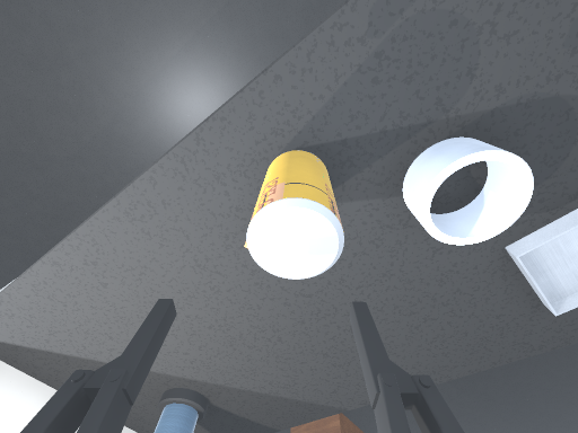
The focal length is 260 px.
Q: For this image, determine the depth of the can at pixel [296, 219]. Report lengths in centimeters. Roughly is fine.
A: The depth is 16 cm.
Q: Distance, the can at pixel [296, 219] to point [128, 315] (centimeters)? Roughly is fine.
A: It's about 37 cm.
Q: Which one's nearer, point [128, 315] or point [552, 127]?
A: Should be point [552, 127].
Q: Figure out the depth difference between point [562, 298] and the closer point [329, 104]
Report lengths in centimeters. Roughly is fine.
A: By about 10 cm.
Q: What's the camera's distance to point [62, 297] (centimeters)? Roughly is fine.
A: 38 cm from the camera.
